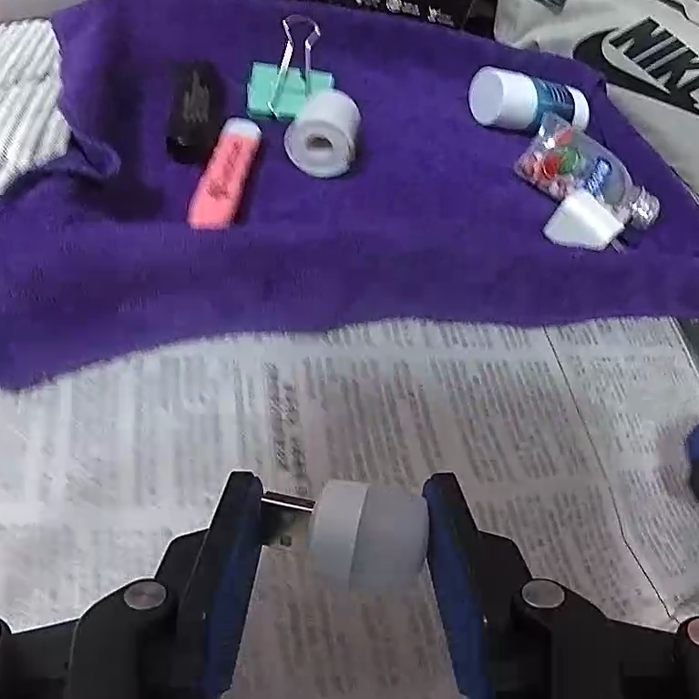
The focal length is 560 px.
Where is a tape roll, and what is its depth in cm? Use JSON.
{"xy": [322, 135], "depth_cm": 23.6}
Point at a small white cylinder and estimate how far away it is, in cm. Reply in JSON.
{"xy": [504, 98], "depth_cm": 29.6}
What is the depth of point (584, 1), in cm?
35.7
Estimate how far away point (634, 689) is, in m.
0.063
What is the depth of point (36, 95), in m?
0.243
